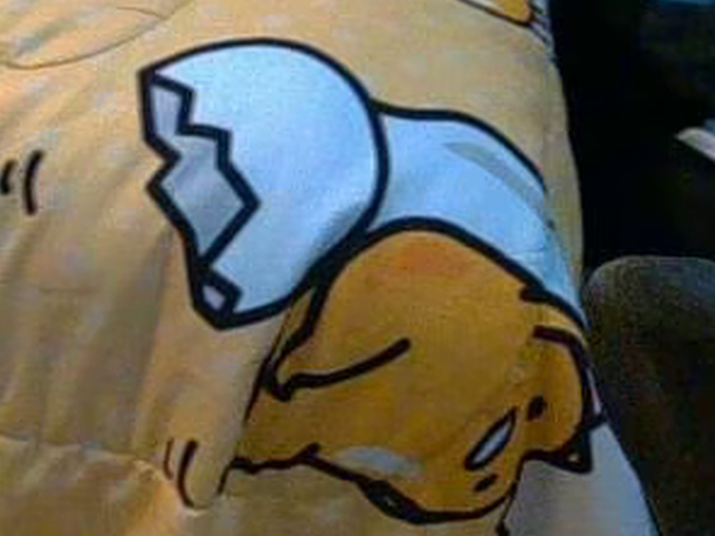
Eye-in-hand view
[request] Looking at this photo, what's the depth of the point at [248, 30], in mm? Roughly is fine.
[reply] 403
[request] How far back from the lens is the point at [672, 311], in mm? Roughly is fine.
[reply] 96
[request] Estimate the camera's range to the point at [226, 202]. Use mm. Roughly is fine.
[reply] 362
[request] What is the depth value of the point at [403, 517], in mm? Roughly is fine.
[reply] 413
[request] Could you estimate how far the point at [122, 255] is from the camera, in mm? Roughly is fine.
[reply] 361
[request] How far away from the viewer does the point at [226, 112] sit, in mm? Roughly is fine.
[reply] 373
